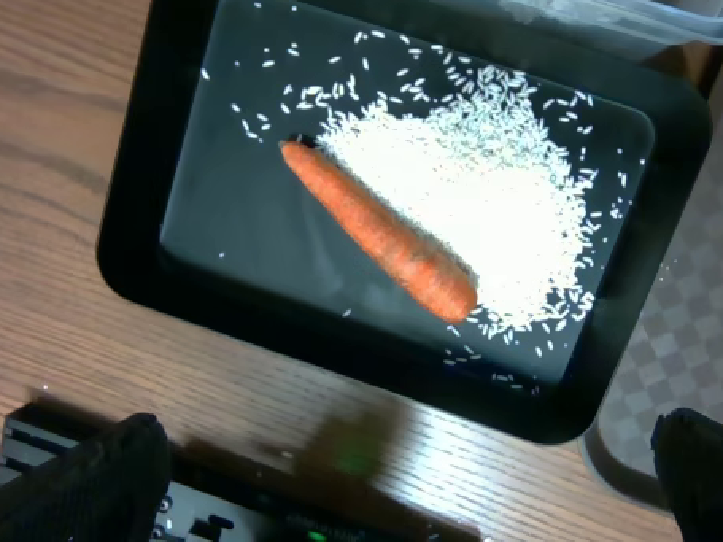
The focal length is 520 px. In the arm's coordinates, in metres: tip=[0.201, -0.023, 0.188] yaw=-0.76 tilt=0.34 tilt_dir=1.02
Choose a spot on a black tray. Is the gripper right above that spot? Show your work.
Black tray: pixel (239, 293)
Going straight down, the gripper lands at: (430, 282)
Error right in the image ≈ -0.113 m
Error up in the image ≈ -0.015 m
Image right, in the arm's axes = (cos(yaw), sin(yaw)) = (cos(-0.76), sin(-0.76)) = (0.725, -0.689)
Image up, in the arm's axes = (-sin(yaw), cos(yaw)) = (0.689, 0.725)
Move = error right * image right + error up * image up = -0.113 * (0.725, -0.689) + (-0.015) * (0.689, 0.725) = (-0.092, 0.067) m
Target = tip + move = (0.201, -0.023) + (-0.092, 0.067) = (0.109, 0.044) m
Distance to move = sqrt((-0.092)^2 + 0.067^2) = 0.114 m
Lined up (within 0.02 m)? 0.114 >= 0.02, so no
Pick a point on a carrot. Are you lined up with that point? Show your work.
Carrot: pixel (415, 263)
Going straight down, the gripper lands at: (430, 282)
Error right in the image ≈ -0.008 m
Error up in the image ≈ 0.009 m
Image right, in the arm's axes = (cos(yaw), sin(yaw)) = (cos(-0.76), sin(-0.76)) = (0.725, -0.689)
Image up, in the arm's axes = (-sin(yaw), cos(yaw)) = (0.689, 0.725)
Move = error right * image right + error up * image up = -0.008 * (0.725, -0.689) + 0.009 * (0.689, 0.725) = (0.000, 0.012) m
Target = tip + move = (0.201, -0.023) + (0.000, 0.012) = (0.201, -0.011) m
Distance to move = sqrt(0.000^2 + 0.012^2) = 0.012 m
Lined up (within 0.02 m)? 0.012 < 0.02, so yes
